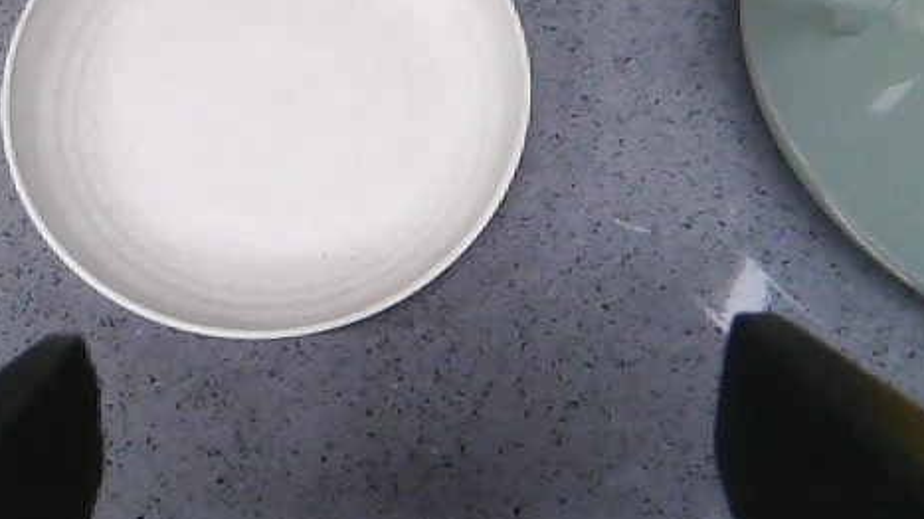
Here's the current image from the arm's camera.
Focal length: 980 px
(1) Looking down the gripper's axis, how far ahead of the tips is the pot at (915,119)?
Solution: 17.0 centimeters
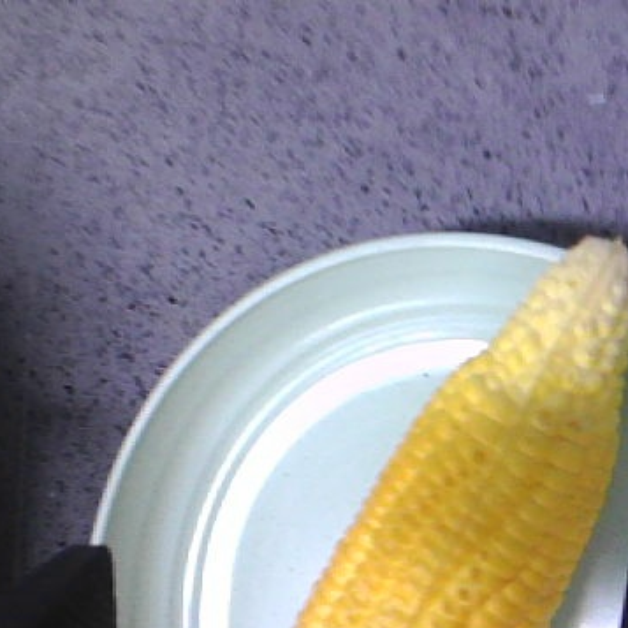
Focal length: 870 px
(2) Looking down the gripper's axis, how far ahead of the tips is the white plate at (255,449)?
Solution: 11.3 centimeters
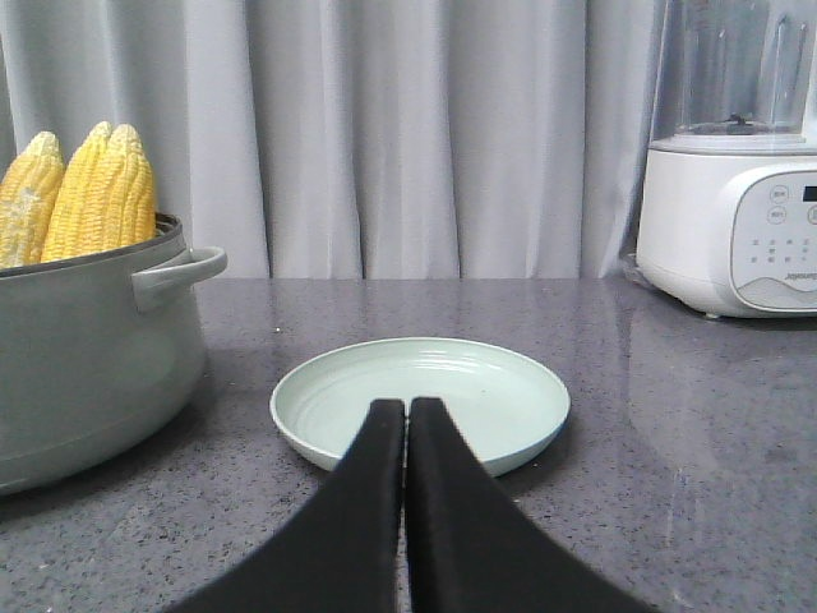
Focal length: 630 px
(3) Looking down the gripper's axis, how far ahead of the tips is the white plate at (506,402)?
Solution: 28.1 centimeters
